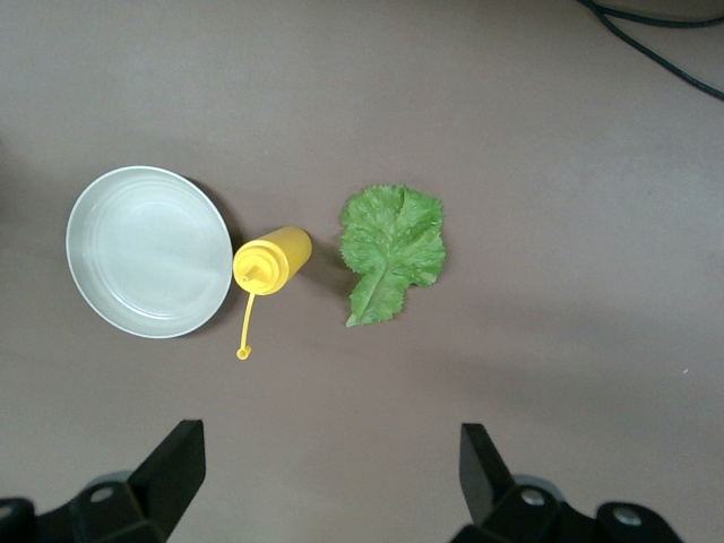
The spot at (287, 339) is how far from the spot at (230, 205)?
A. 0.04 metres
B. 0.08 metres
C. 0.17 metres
C. 0.17 metres
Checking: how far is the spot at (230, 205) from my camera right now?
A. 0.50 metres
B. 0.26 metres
A. 0.50 metres
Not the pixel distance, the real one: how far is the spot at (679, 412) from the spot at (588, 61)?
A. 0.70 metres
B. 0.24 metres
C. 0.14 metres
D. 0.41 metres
D. 0.41 metres
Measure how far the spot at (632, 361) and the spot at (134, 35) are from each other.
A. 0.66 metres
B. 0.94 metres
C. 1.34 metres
A. 0.66 metres
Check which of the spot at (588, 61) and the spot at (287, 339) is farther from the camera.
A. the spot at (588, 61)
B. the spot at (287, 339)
B. the spot at (287, 339)
